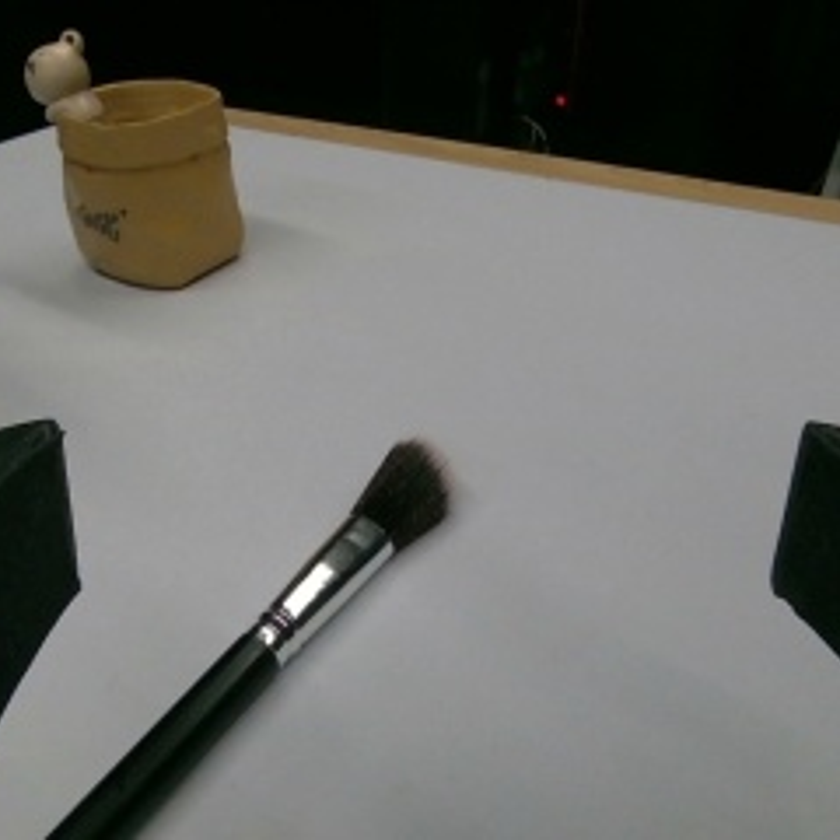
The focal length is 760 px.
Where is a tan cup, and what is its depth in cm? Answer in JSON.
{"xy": [148, 159], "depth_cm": 32.0}
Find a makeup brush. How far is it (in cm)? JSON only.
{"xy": [400, 509], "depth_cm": 20.7}
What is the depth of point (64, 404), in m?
0.283
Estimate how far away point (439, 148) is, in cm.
56.0
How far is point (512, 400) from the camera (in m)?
0.266
